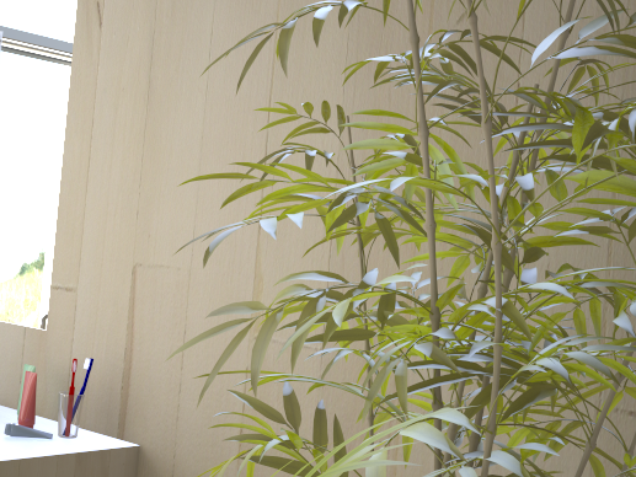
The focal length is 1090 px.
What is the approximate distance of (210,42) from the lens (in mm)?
2320

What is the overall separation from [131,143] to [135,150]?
1.0 inches

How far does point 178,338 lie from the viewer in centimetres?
233

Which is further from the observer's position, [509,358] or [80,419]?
[80,419]

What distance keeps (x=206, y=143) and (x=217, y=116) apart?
0.06 metres

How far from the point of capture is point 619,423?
5.71 ft

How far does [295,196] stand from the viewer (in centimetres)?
152

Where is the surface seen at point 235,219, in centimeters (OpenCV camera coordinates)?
(-17, -4, 225)

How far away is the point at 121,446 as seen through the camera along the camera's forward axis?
2343 mm

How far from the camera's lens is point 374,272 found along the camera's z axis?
1373 mm

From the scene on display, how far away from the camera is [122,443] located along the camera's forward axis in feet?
7.82

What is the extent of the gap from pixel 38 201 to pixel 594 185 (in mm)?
1828

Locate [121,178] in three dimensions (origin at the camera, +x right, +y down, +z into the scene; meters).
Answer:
(-0.45, -0.14, 2.47)

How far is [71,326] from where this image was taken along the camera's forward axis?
100 inches

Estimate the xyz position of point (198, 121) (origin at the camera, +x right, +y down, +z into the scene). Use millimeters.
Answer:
(-257, -253, 2329)

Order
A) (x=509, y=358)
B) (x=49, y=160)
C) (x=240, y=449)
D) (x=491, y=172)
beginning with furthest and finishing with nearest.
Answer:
(x=49, y=160) > (x=240, y=449) > (x=509, y=358) > (x=491, y=172)

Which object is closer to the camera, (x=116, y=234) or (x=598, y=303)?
(x=598, y=303)

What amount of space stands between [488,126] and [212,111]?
1279 mm

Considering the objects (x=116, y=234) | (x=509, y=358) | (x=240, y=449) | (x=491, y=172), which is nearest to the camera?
(x=491, y=172)

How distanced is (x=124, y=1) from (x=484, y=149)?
40.3 inches

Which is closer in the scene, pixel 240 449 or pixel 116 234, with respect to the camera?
pixel 240 449

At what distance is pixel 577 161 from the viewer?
43.1 inches

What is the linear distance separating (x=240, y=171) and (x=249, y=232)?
132mm
